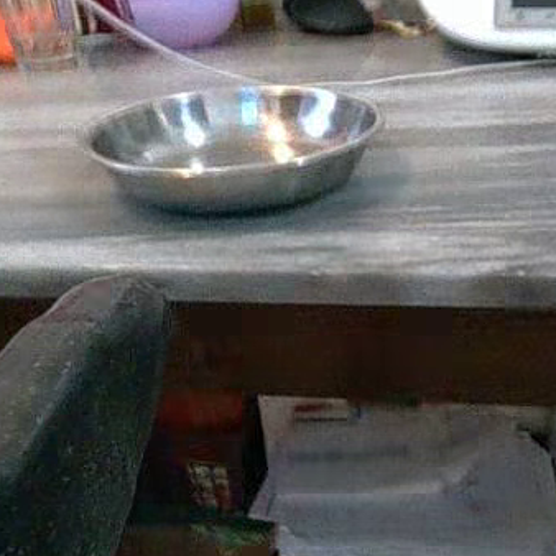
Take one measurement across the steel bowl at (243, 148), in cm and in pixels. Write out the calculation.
Real size ≈ 12.8 cm
Edges: (100, 163), (375, 135)
Size in the image = √((375 - 100)² + (163 - 135)²) = 276 px
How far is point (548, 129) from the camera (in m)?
0.42
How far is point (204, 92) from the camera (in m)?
0.40
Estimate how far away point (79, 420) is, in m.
0.07
